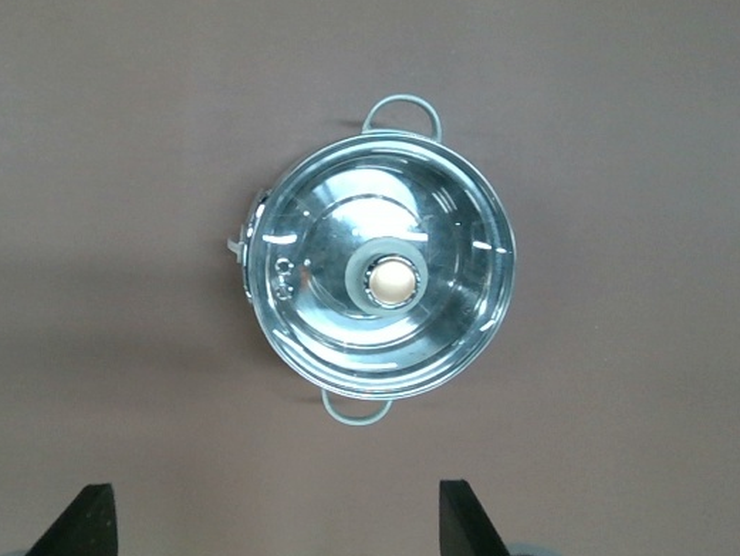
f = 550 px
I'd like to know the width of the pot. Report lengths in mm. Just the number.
244
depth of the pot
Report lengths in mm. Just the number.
443
